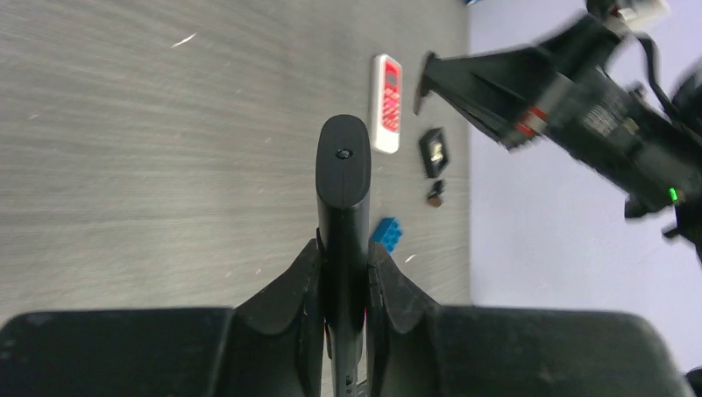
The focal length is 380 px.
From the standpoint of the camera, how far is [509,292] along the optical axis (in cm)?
81.1

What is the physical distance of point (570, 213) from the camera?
74.9 centimetres

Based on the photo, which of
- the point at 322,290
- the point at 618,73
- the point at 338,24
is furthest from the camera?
the point at 618,73

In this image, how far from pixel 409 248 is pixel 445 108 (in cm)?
29.9

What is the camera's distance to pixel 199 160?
32.1 cm

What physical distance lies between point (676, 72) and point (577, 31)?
1.969ft

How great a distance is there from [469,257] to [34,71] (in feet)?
2.582

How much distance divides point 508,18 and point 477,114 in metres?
0.682

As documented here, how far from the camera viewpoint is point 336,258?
10.4cm

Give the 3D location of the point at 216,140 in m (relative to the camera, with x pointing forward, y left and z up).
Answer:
(0.335, 0.119, 0.051)

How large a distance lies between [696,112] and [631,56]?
0.590 meters

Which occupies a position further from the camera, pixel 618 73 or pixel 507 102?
pixel 618 73

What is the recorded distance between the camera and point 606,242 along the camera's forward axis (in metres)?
0.712

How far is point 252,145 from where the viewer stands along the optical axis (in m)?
0.366

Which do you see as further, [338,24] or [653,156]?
[338,24]

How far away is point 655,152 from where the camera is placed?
0.831ft

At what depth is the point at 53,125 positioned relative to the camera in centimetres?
23.9

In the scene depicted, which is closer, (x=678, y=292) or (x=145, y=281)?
(x=145, y=281)

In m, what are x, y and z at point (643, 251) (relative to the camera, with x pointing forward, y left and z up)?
(0.679, -0.531, -0.097)

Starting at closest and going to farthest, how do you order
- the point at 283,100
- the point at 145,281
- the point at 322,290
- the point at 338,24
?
the point at 322,290, the point at 145,281, the point at 283,100, the point at 338,24

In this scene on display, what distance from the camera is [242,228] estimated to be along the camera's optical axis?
0.355 metres

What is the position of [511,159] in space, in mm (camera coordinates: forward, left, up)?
(814, -346, 85)

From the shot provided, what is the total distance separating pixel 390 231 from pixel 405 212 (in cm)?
8.3
